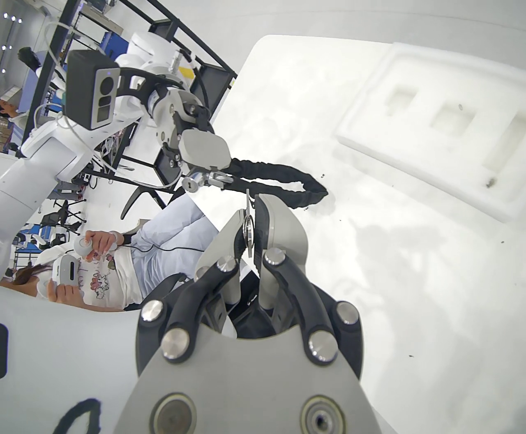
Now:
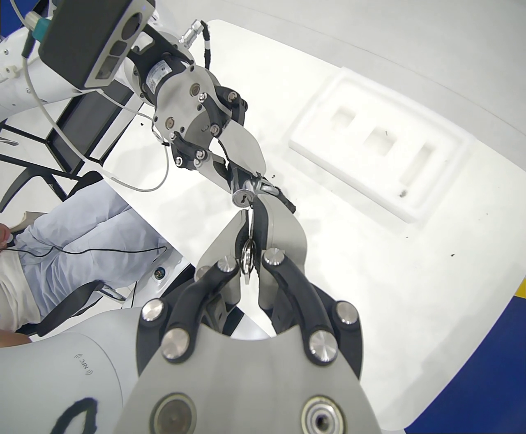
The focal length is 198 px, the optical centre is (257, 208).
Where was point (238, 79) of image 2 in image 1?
[286, 85]
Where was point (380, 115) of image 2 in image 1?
[449, 87]
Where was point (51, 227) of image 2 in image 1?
[153, 229]
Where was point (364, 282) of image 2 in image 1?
[438, 299]
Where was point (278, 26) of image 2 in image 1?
[339, 21]
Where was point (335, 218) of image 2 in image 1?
[397, 218]
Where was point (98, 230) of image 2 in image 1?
[183, 232]
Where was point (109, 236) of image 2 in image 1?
[191, 237]
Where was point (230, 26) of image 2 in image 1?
[277, 37]
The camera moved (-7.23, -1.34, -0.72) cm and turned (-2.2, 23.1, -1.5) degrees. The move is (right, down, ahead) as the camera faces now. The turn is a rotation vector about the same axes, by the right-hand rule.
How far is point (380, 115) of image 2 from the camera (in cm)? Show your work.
Match in image 1: (449, 87)
Lens distortion: too large to triangulate
Depth ~ 40.2 cm
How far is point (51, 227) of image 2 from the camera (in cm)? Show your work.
Match in image 1: (153, 229)
Lens distortion: too large to triangulate
Depth ~ 61.9 cm
